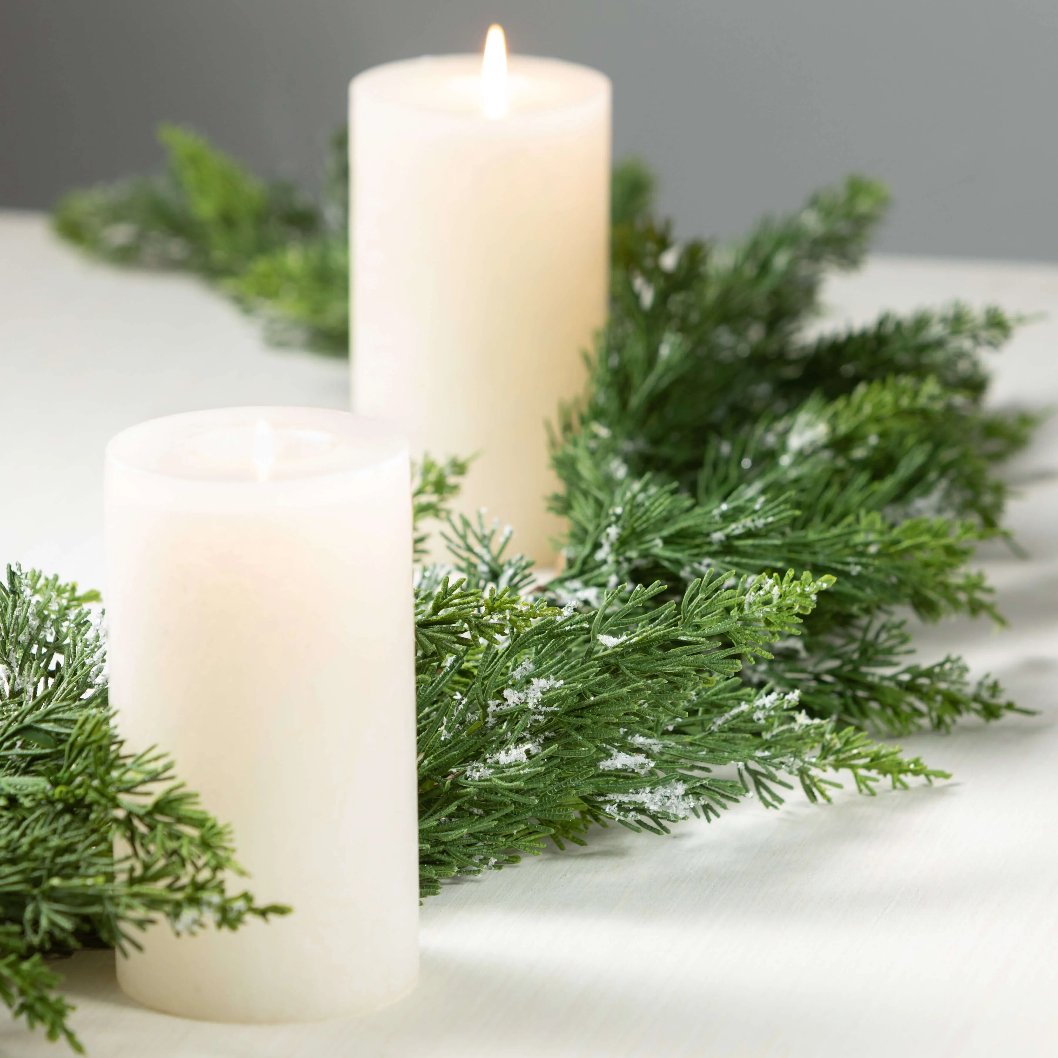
[request] Can u tell how long the white pillar candle at x=275, y=695 is
Tell me briefly.
[reply] Somewhere around 14.2 cm.
[request] Can u tell how long the candle top rim at x=254, y=445 is
Tell me briefly.
[reply] Somewhere around 7.2 cm.
[request] Can u tell how long the lit candle flame at x=494, y=74 is
Tell me briefly.
[reply] Somewhere around 3.2 cm.
